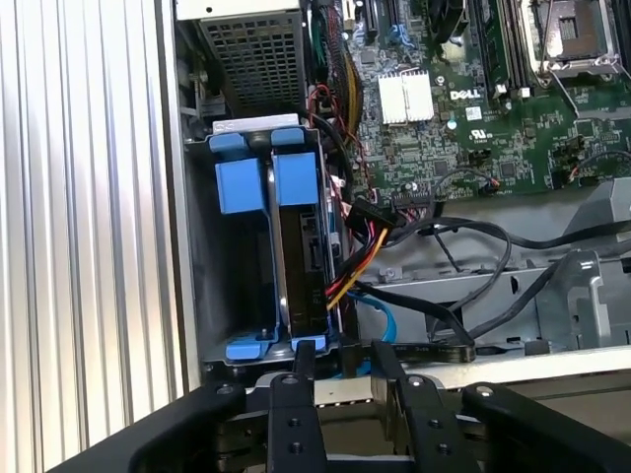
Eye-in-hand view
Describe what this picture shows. A black gripper reaches over an open Dell computer case with blue drive holders, bundles of cables and a green circuit board, next to a ridged, light-colored surface.
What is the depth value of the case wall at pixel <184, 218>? around 18.6 cm
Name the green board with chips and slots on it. a computer motherboard
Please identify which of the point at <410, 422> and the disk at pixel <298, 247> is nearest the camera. the point at <410, 422>
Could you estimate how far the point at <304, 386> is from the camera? around 11.1 cm
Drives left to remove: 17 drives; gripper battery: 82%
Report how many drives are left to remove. There are 17 drives left to remove.
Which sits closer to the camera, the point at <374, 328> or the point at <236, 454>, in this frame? the point at <236, 454>
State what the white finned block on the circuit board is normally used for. It is a heatsink, used to draw heat away from a chip.
